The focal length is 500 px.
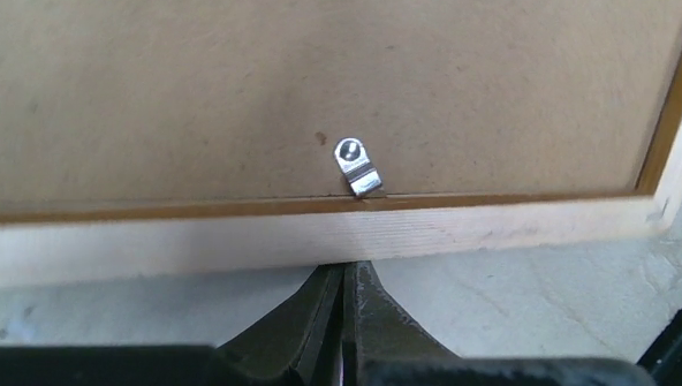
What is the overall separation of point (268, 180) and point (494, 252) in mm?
85

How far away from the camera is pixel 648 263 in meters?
0.198

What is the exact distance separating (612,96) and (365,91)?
0.278 feet

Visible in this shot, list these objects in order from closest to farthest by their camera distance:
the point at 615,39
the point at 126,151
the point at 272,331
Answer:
the point at 272,331, the point at 126,151, the point at 615,39

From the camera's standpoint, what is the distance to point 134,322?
141mm

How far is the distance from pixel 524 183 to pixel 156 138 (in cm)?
11.1

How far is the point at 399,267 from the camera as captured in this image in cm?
16.0

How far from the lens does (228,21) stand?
112mm

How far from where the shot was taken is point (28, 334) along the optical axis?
13.4 cm

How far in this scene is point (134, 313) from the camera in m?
0.140

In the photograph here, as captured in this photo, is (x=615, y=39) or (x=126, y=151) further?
(x=615, y=39)

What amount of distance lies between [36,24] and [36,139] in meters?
0.025

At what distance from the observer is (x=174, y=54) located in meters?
0.112

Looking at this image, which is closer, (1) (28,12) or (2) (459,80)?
(1) (28,12)

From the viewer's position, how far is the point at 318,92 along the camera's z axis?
12.5 cm

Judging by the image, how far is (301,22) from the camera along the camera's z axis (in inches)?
4.59

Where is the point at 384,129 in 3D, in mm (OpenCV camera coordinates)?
(12, -17, 135)

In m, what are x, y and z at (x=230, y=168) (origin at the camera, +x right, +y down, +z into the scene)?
(-0.028, -0.006, 0.128)

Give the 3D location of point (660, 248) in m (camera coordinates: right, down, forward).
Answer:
(0.133, 0.023, 0.197)

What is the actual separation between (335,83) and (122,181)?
57 millimetres

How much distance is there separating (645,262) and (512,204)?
0.086 metres

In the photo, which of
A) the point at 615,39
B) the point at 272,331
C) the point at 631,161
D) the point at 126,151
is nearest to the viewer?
the point at 272,331

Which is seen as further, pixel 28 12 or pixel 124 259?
pixel 124 259
